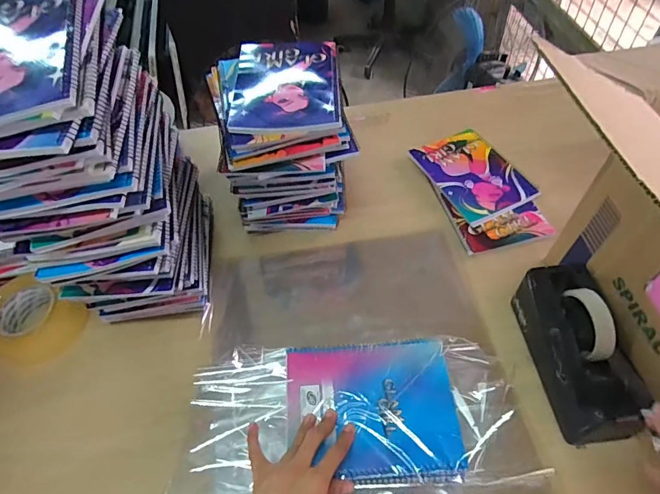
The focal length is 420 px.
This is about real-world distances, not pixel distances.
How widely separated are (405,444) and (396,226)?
14.36 inches

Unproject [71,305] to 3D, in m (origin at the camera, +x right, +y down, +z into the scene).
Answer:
(-0.398, 0.089, 0.649)

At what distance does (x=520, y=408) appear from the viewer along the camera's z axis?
552 millimetres

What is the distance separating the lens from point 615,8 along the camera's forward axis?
1306 millimetres

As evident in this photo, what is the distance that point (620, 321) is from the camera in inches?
20.44

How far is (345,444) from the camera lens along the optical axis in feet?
1.553

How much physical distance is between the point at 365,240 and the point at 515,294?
0.251 meters

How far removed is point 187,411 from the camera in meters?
0.575

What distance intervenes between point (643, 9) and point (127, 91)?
56.01 inches

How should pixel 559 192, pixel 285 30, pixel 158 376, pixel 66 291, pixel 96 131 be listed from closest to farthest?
pixel 96 131 → pixel 66 291 → pixel 158 376 → pixel 559 192 → pixel 285 30

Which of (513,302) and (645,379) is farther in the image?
(513,302)

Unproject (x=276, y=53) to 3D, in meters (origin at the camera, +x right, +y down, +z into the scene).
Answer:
(-0.083, -0.303, 0.658)

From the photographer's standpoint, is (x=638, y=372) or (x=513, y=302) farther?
(x=513, y=302)

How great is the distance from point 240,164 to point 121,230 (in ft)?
0.580

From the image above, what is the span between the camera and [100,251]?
1.577ft

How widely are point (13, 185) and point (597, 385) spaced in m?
0.638

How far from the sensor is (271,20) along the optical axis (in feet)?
7.269

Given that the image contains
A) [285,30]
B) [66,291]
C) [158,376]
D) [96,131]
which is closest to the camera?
[96,131]

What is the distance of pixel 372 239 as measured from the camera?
0.723m

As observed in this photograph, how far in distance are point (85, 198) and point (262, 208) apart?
0.987 feet

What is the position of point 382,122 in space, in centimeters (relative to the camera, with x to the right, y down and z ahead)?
(11.3, -26.9, 91.2)

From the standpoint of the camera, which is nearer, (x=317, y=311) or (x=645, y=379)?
(x=645, y=379)

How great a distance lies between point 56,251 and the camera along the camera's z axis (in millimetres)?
470
